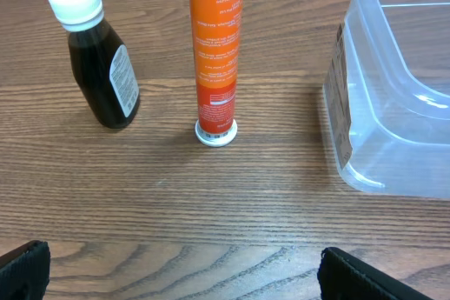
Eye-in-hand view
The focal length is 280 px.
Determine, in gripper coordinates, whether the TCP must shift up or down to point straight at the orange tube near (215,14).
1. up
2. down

1.

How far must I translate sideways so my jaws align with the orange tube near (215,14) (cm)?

1.6 cm to the right

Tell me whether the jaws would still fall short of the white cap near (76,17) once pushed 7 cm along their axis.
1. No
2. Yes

2.

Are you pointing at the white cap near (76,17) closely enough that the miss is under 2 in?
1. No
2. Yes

1.

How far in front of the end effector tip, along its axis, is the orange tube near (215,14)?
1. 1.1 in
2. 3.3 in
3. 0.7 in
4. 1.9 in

2.

